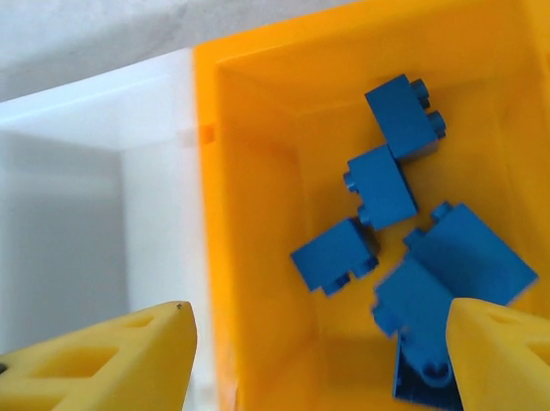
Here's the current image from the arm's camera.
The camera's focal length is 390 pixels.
Relative to the gripper's fingertips, the orange-yellow container at (484, 33) is positioned 5.9 centimetres to the right, 5.7 centimetres up and 7.9 centimetres forward.
The fingertips would draw level with the blue lego at (374, 177) after a forward move of 8.0 centimetres.
The camera sees the blue brick at (460, 251) at a depth of 14.9 centimetres.
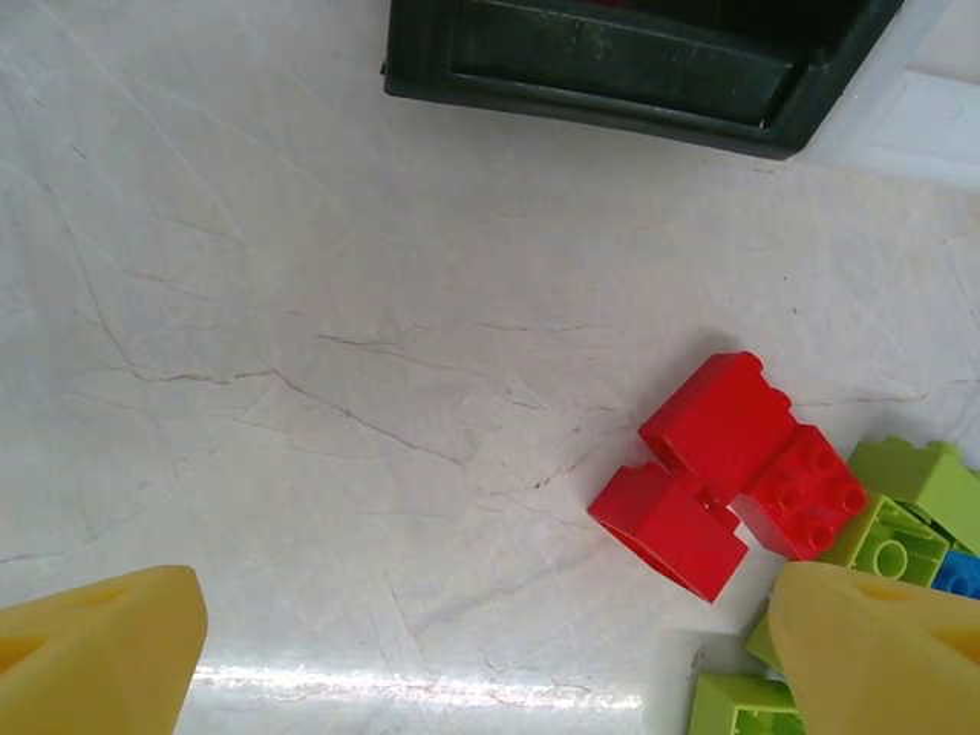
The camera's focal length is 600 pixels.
The fingertips would draw level with the longer lime green brick at (927, 478) after a forward move of 8.0 centimetres.
The camera sees the red lego at (648, 506) at a depth of 16.2 centimetres.
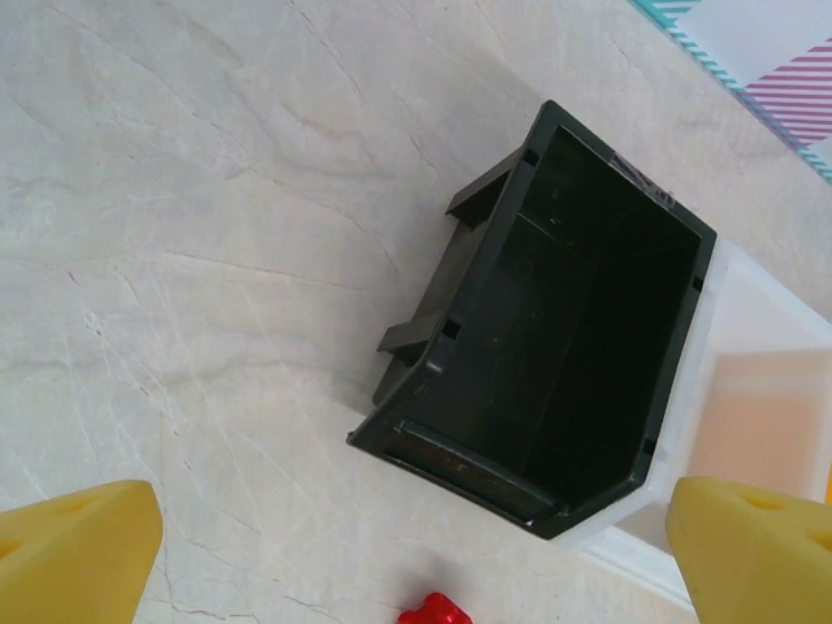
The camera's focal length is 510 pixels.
The fingertips would draw level with the black bin at (521, 397) after a forward move of 18.0 centimetres.
The camera sees the red lego at (434, 605) at a depth of 25.3 centimetres.
